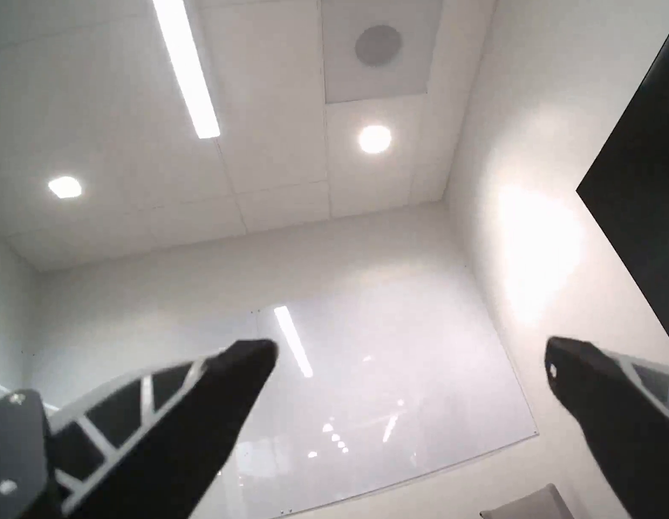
Query: How far into the scene is pixel [529, 419], counting from the camera? Roughly is fine.
Result: 2.3 meters.
Query: How far back from the lens is pixel [345, 156]? Roughly is fine.
Result: 2.6 meters.
Query: is pixel [223, 278] more distant from the lens than pixel [230, 114]
Answer yes or no.
Result: Yes.
Query: distance from camera to pixel [618, 88]? Roughly is fine.
Result: 1.2 meters.
Query: Pixel [528, 130] and pixel [22, 294]: which one is nearer to the camera?
Result: Pixel [528, 130].
Query: Can you estimate how far pixel [528, 130] is from pixel [230, 114]? Roughly is fine.
Result: 1.5 meters.
Query: How far do you reckon pixel [22, 294] is from pixel [618, 88]? Roughly is fine.
Result: 3.5 meters.
